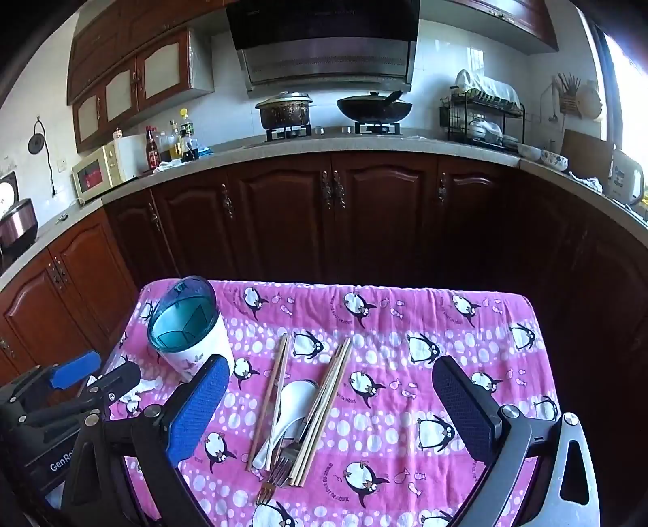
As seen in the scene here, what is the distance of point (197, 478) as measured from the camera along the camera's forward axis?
22.3 centimetres

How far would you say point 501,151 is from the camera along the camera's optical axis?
74.3cm

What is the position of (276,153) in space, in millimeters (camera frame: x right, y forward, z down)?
(-175, 780, -474)

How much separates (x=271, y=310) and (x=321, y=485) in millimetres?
303

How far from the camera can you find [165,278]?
1139 millimetres

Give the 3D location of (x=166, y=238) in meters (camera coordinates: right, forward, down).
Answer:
(-0.763, 0.999, -0.239)

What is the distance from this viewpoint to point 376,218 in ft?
3.060

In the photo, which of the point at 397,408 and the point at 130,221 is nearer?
the point at 397,408

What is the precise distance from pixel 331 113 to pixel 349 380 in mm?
1337

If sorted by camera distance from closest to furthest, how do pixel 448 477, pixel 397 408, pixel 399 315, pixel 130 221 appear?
pixel 448 477 < pixel 397 408 < pixel 399 315 < pixel 130 221

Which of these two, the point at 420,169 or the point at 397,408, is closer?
the point at 397,408

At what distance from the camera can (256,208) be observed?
3.037 ft

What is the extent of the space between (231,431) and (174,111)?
5.683 feet

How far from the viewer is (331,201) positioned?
2.954ft

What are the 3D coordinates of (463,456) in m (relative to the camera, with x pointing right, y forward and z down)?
(0.174, 0.228, 0.213)

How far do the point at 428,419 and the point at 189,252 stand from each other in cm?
114.9

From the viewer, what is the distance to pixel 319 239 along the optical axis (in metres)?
1.001

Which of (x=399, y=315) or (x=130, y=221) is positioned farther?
(x=130, y=221)

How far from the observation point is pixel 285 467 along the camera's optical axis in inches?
9.67

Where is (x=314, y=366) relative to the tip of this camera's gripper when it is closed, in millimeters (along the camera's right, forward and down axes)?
(-19, 247, 85)

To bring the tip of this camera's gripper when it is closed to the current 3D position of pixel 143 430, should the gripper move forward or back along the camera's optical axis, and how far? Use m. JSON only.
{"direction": "back", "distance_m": 0.076}

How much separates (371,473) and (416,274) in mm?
957

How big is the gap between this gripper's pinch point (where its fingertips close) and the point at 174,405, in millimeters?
81

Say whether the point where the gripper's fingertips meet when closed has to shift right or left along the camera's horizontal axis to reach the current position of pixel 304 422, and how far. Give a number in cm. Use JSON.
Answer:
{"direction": "left", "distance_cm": 3.0}

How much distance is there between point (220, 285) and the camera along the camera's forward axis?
1.579 ft

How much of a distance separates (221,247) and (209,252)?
0.238 feet

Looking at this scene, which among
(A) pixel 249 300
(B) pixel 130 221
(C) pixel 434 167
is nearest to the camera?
(A) pixel 249 300
